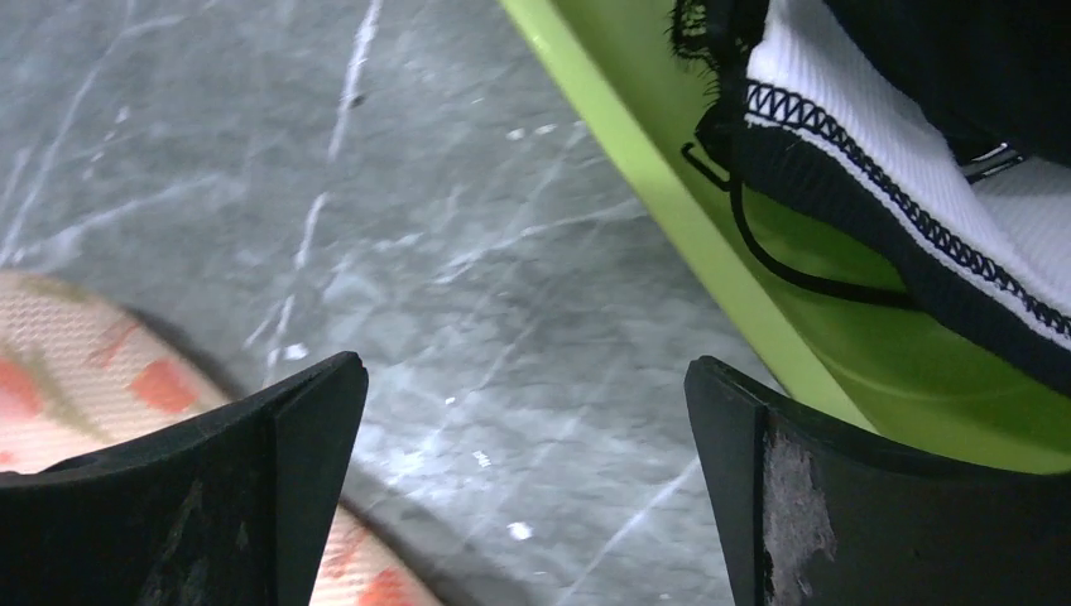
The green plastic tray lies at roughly 172 mm from the camera.
